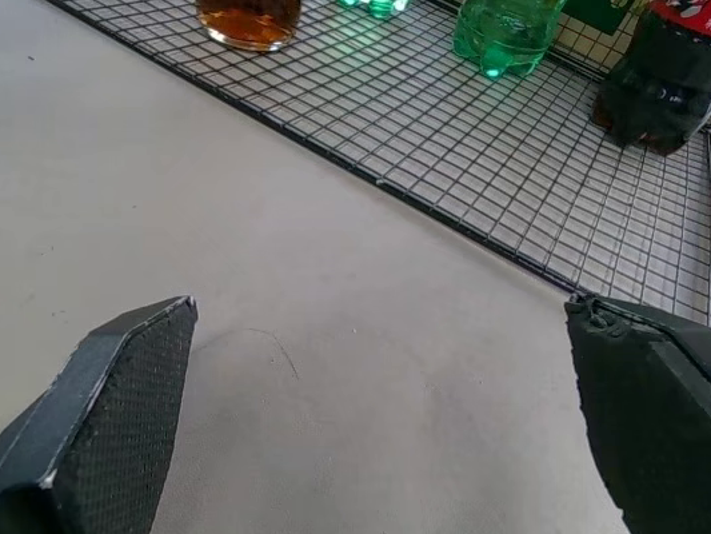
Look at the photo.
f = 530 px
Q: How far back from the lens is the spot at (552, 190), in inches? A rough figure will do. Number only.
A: 10
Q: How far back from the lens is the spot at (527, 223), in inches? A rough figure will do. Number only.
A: 9
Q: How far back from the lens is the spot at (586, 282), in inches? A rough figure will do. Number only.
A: 8
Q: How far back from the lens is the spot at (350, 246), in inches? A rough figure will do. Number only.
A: 7
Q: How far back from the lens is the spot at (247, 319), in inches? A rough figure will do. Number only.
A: 6
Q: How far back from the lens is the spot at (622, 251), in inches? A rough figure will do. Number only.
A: 9
